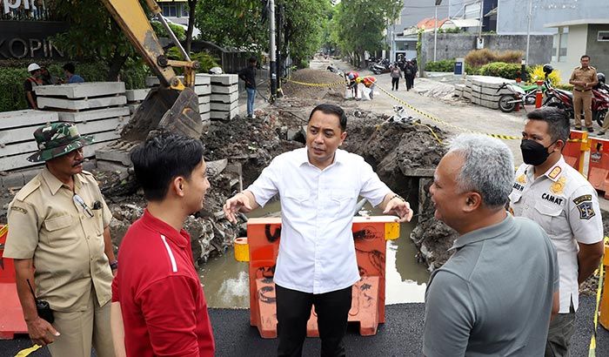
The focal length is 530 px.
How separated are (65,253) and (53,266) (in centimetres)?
9

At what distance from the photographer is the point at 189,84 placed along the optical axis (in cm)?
1010

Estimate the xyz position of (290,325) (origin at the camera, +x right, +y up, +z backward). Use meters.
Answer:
(-0.08, -0.85, -3.05)

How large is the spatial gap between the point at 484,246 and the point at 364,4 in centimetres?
5034

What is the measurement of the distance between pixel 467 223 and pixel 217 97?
462 inches

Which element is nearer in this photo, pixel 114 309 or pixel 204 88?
pixel 114 309

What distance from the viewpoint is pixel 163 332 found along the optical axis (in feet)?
5.81

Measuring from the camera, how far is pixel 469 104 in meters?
20.5

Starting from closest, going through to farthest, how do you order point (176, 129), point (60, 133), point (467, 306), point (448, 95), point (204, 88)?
point (467, 306) → point (60, 133) → point (176, 129) → point (204, 88) → point (448, 95)

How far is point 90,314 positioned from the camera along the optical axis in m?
3.09

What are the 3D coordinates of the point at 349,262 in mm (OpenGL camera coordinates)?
(264, -495, -3115)

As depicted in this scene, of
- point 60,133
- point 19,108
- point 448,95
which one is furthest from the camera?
point 448,95

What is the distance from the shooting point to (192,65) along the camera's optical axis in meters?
9.84

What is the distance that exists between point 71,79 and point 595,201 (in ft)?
33.3

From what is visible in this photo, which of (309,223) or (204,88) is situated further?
(204,88)

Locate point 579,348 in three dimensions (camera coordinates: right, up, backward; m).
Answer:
(2.14, -1.32, -4.11)

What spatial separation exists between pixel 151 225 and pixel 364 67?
5522 cm

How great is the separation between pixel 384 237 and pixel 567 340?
186 centimetres

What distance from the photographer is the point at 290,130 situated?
14.5m

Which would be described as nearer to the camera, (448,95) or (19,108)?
(19,108)

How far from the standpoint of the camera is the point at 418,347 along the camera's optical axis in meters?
4.25

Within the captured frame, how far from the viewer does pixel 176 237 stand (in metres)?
1.96

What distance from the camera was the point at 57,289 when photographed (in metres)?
2.96
